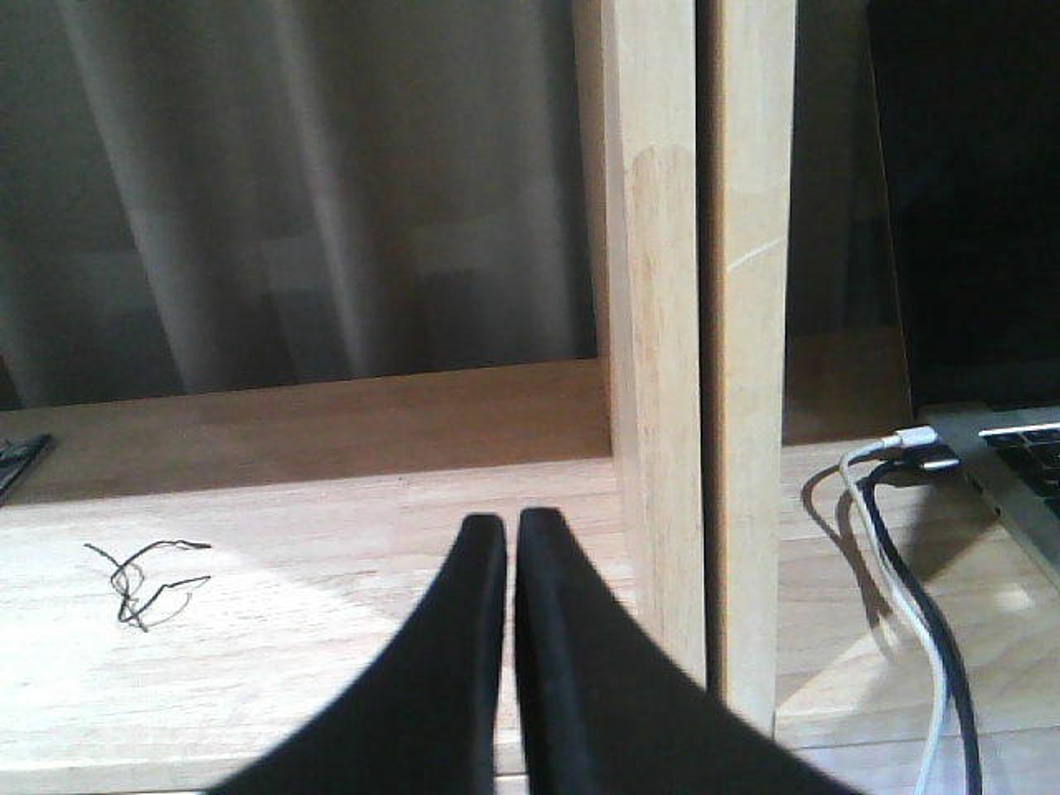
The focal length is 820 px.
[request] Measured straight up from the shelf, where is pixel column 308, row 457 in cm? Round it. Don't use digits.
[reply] Zero centimetres
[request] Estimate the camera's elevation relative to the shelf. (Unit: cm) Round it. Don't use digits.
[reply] Twenty-four centimetres
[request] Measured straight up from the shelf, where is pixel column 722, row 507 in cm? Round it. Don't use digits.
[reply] Nine centimetres
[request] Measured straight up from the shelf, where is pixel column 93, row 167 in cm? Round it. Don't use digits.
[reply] Fifteen centimetres
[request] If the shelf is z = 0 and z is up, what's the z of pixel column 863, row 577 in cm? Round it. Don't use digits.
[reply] Zero centimetres
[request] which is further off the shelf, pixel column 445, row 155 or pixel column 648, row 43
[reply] Pixel column 648, row 43
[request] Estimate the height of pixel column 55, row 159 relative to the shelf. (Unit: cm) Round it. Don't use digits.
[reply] Sixteen centimetres
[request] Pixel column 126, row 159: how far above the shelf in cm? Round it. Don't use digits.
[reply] Sixteen centimetres
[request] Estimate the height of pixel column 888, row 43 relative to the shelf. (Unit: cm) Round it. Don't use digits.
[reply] Nineteen centimetres
